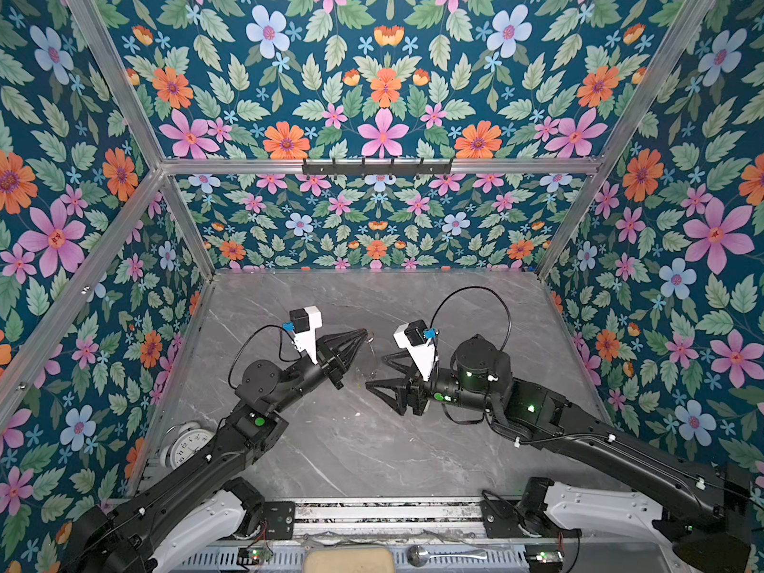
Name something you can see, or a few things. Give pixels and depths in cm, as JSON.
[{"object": "black hook rack", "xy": [393, 168], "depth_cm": 94.0}, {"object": "aluminium frame horizontal bar back", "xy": [169, 168], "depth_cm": 94.5}, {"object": "aluminium frame bar", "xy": [45, 344], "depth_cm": 59.3}]
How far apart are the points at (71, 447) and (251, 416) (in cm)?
42.4
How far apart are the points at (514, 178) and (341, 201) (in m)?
0.51
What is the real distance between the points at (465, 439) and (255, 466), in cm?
51.6
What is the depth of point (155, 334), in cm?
97.6
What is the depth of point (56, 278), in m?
0.66
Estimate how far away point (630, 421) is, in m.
0.89
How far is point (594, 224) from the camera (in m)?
1.01
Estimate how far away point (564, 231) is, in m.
1.10
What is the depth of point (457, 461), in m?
0.84
